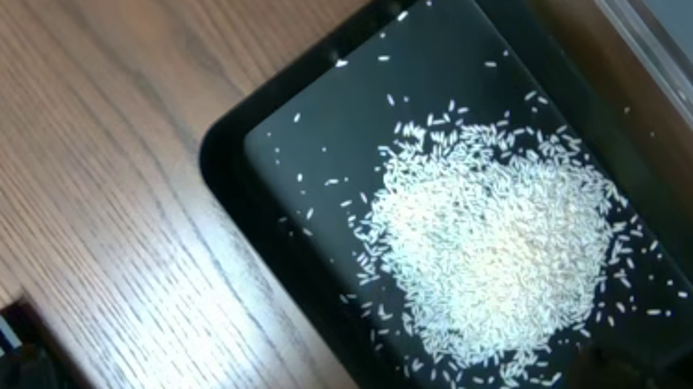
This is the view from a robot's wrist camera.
What distance is the spot at (478, 143) from the camera at (millimeters)? Don't use digits.
Three hundred forty-eight millimetres.

I want to know how far the spot at (362, 332) is from the camera. [millimeters] Don't use digits.
Three hundred sixty-four millimetres.

How far does the spot at (564, 338) lie from the point of view of this shot (millimeters)? Don't use digits.
Three hundred fifty-seven millimetres.

Has the spot at (406, 62) got more than 900 millimetres of space between it and the camera?
No.

